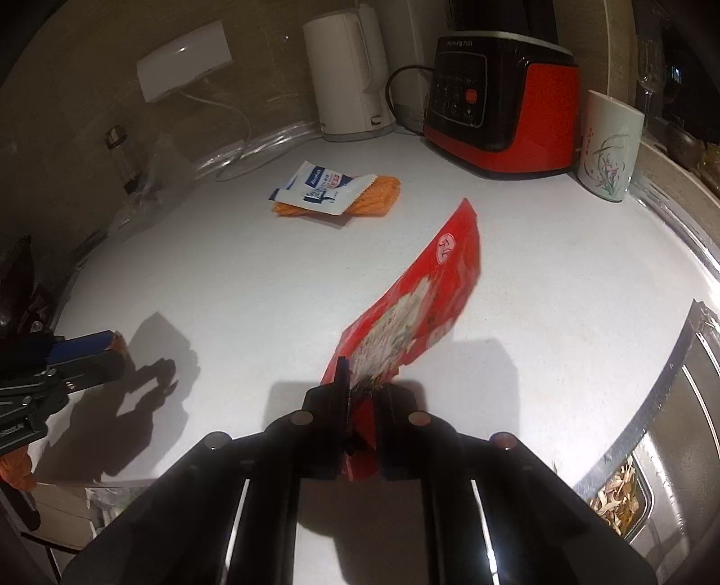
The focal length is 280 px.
Prompt: Determine whether the spot at <203, 268> is positioned farther from the camera than the spot at <157, 120>. Write 1 for yes and 0 for no.
Response: 0

Prompt: Along the viewing direction, how far away is the spot at <393, 419>?
Response: Approximately 7.9 cm.

Prompt: The spot at <326, 101> farther than the spot at <290, 409> by?
Response: Approximately 24.2 cm.

Prompt: In three-dimensional space, how far apart are the spot at <326, 101> and the spot at <157, 120>?
Response: Approximately 35.1 cm.

Prompt: Quick one: depth of the spot at <267, 379>?
Response: Approximately 17.2 cm.

